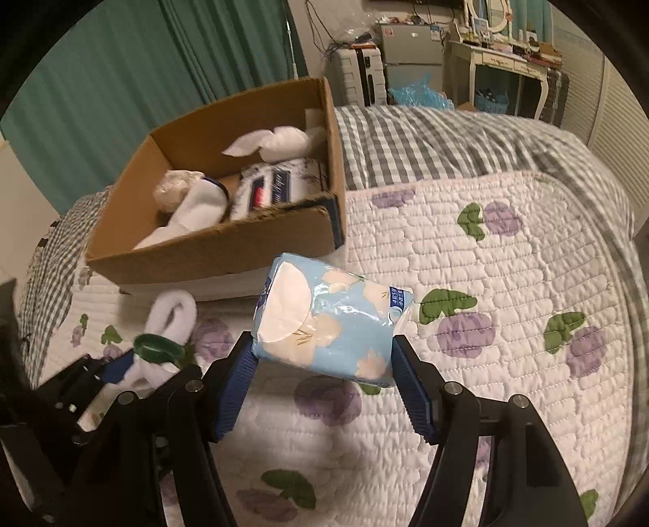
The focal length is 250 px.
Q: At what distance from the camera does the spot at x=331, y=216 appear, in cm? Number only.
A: 12.8
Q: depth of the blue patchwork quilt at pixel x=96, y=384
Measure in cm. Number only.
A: blue patchwork quilt not found
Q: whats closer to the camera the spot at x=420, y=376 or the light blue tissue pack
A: spot at x=420, y=376
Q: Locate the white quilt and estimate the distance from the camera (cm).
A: x=467, y=251, 19.6 centimeters
